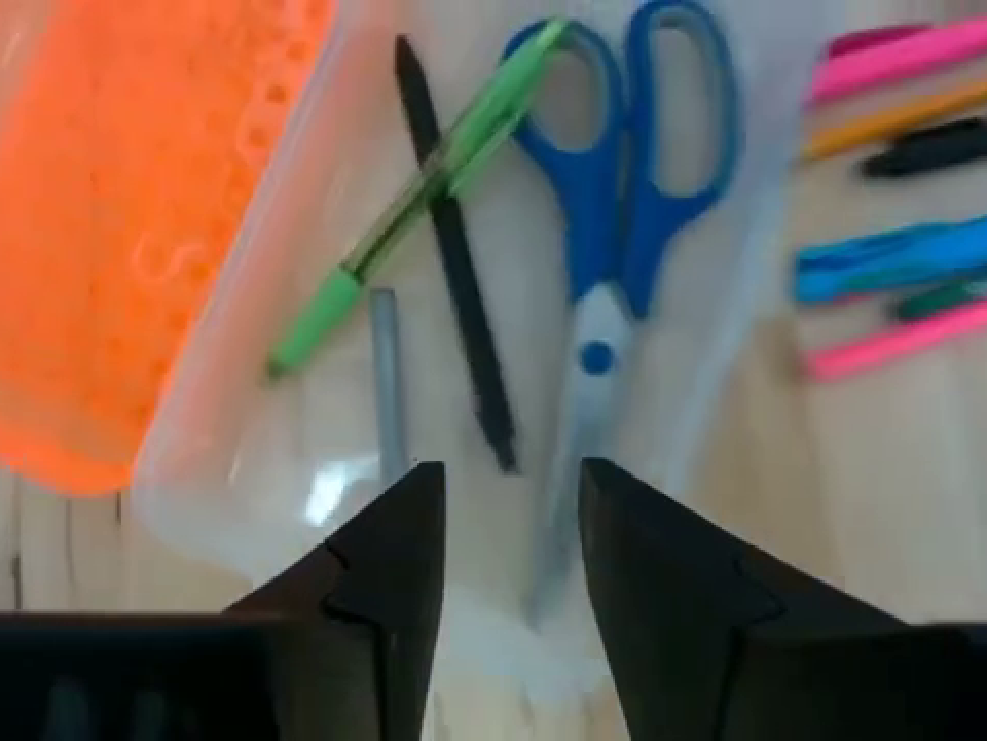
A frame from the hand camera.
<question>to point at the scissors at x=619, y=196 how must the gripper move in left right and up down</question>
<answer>0.039 meters right, then 0.038 meters up</answer>
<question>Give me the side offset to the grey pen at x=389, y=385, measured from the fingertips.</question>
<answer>0.031 meters left</answer>
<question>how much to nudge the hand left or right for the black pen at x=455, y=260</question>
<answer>0.011 meters left</answer>
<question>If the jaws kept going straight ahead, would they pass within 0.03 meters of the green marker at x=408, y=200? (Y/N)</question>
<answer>N</answer>
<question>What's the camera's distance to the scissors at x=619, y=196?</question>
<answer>~0.202 meters</answer>
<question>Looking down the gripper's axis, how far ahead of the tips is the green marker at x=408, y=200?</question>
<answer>~0.113 meters</answer>
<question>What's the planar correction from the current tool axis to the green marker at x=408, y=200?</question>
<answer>0.025 meters left, then 0.037 meters up</answer>
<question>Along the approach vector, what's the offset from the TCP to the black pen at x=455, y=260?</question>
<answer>~0.108 meters</answer>
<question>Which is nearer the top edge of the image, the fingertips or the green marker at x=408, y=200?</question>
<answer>the green marker at x=408, y=200</answer>
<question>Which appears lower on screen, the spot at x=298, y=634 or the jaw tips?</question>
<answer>the spot at x=298, y=634</answer>
